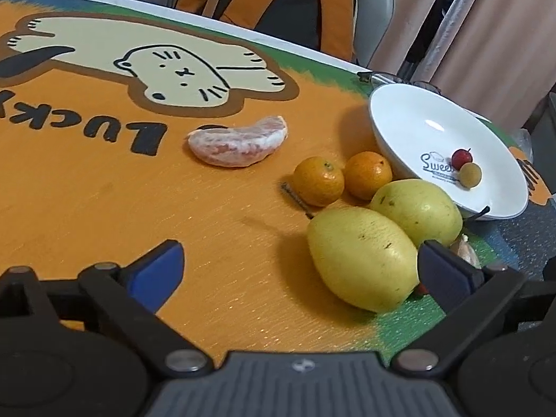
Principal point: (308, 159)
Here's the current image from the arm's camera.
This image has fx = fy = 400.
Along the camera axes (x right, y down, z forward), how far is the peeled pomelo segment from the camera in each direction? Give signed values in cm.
-5.5, -0.2, 29.8
